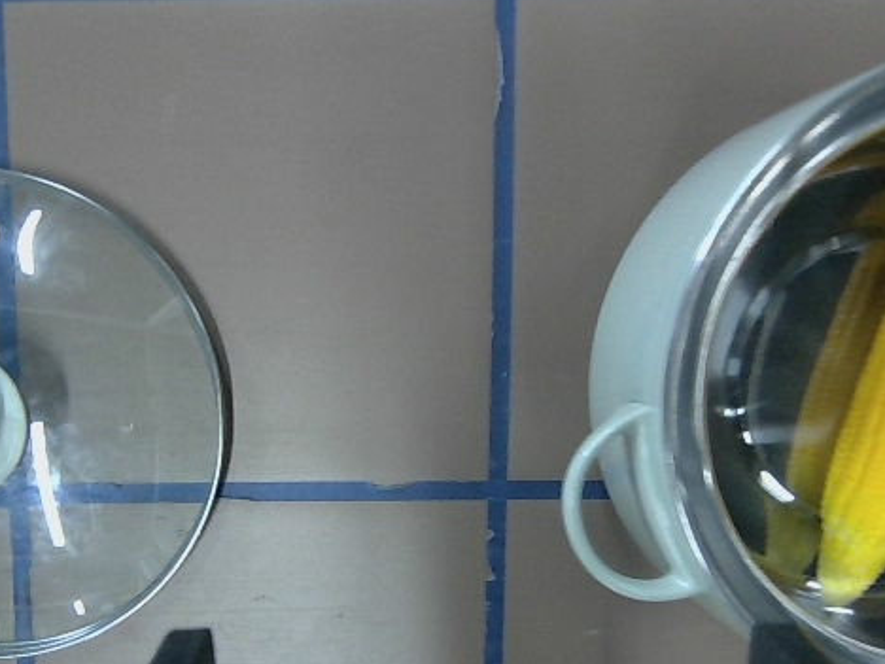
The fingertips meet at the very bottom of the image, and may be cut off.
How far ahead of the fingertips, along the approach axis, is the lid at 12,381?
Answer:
27.2 centimeters.
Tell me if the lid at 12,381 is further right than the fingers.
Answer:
Nope.
